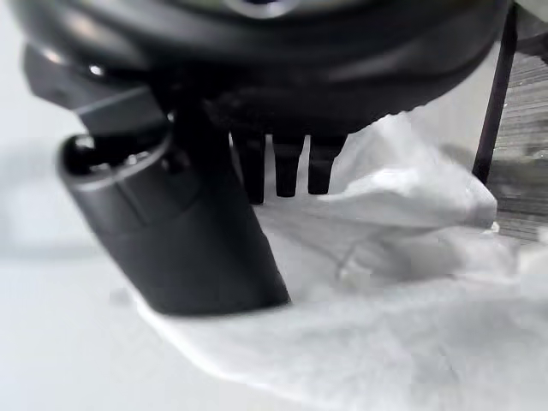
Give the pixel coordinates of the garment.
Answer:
(402, 282)

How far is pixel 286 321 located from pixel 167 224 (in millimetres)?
57

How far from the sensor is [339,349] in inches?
4.24

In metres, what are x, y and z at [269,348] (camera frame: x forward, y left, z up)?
(0.092, 0.001, -0.048)

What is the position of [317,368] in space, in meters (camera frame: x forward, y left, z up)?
(0.105, -0.018, -0.063)

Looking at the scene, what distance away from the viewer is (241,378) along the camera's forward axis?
3.50 inches

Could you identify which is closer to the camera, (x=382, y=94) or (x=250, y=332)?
(x=382, y=94)

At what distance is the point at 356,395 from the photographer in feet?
0.361

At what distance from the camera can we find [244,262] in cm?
7.8

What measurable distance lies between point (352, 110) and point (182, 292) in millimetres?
68

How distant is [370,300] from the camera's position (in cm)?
12.1

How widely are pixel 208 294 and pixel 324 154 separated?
0.077 m

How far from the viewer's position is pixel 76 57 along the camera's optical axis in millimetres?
48

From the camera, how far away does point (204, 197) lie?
63 millimetres

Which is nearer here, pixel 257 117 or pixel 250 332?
pixel 257 117

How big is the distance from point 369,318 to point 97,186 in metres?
0.114

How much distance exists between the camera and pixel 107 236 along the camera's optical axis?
0.207ft
